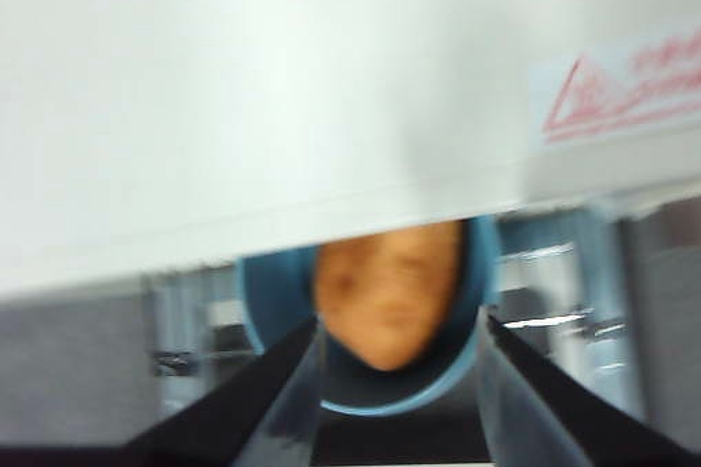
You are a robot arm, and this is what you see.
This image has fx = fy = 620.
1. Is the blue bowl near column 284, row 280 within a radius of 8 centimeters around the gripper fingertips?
no
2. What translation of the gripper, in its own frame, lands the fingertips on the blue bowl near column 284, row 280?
left 5.8 centimeters, then down 6.4 centimeters, then forward 14.6 centimeters
